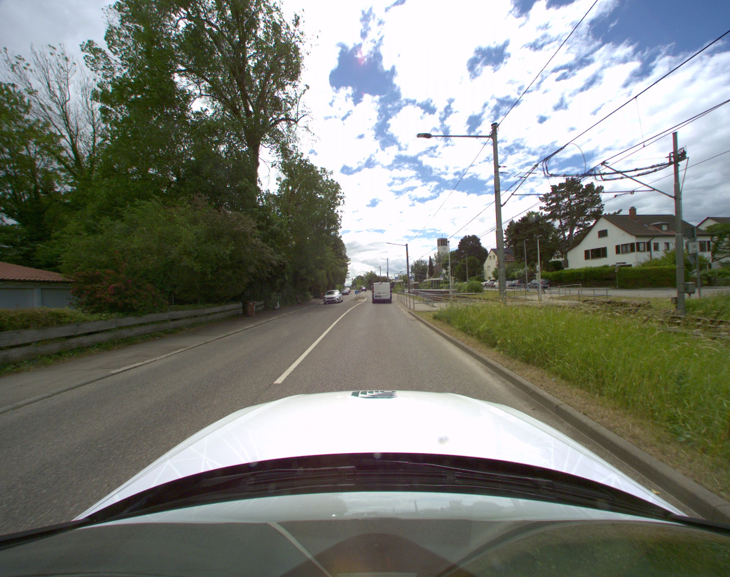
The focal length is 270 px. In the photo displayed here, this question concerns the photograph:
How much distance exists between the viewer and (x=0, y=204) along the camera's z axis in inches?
762

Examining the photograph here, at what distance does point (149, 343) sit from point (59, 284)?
12236 millimetres

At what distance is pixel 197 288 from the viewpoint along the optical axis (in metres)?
12.9

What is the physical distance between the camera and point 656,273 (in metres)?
28.5

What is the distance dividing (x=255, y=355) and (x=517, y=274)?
5344 cm

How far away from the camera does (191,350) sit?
7.53 meters

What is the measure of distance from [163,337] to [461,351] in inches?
380

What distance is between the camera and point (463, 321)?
8405mm

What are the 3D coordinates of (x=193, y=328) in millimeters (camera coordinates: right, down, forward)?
(-7234, 1697, 11213)

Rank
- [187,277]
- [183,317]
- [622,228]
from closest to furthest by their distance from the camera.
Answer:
[183,317] → [187,277] → [622,228]

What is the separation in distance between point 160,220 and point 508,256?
75.4 metres

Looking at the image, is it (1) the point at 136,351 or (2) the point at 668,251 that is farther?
(2) the point at 668,251

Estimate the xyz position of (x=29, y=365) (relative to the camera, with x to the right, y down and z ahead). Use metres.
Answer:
(-7.22, 1.65, 5.80)

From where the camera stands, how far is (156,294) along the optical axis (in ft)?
31.3

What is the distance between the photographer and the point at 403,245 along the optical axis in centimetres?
4815

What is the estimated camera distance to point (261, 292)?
62.4 ft

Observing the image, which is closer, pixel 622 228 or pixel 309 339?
pixel 309 339

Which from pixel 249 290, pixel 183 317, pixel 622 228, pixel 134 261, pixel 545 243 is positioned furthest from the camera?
pixel 545 243

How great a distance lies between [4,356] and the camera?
551 cm

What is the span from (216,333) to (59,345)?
3.84 m

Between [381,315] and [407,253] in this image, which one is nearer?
[381,315]

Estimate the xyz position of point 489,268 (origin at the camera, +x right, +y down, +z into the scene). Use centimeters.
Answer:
(3315, -502, 7551)

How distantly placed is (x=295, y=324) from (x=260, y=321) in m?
2.72
